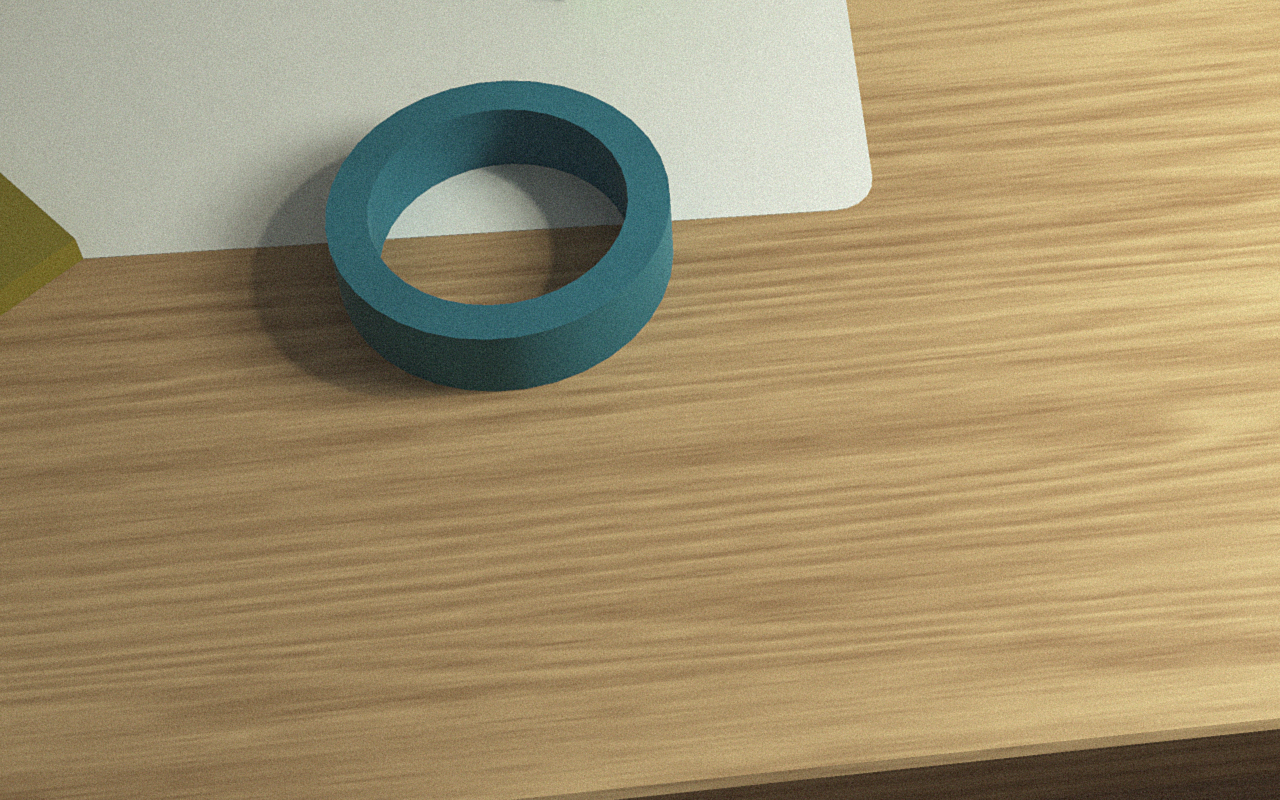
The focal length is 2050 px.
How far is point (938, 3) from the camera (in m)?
0.671
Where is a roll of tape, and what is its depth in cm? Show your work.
Location: (521, 329)
Opposite edges: (334, 269), (670, 202)
Size in pixels = √((670 - 334)² + (269 - 202)²) = 343 px
Physical size ≈ 9.8 cm
Distance from the camera = focal length · physical size / size in pixels = 2050 · 9.8 / 343 = 58.6 cm
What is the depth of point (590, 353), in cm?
58.3
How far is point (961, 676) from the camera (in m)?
0.524
